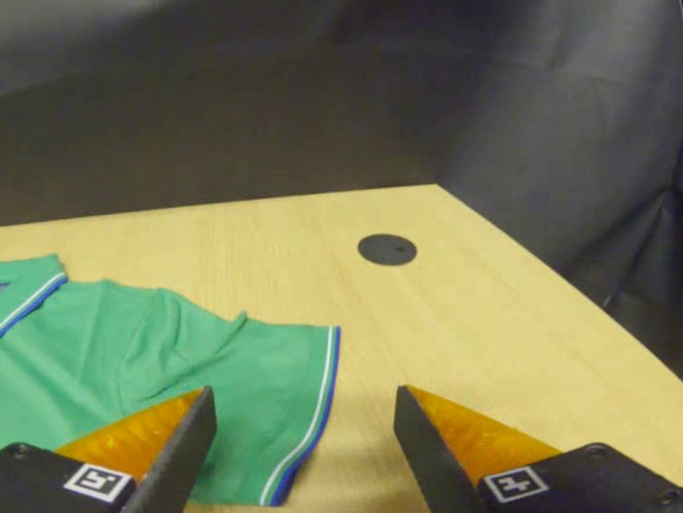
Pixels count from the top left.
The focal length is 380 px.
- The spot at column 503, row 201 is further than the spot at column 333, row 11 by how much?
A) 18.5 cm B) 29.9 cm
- A)
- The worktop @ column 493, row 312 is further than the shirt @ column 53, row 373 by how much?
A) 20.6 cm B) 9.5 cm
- B)
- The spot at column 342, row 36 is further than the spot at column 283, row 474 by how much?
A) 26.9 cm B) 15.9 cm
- B)
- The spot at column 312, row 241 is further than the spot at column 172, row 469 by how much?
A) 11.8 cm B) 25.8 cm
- B)
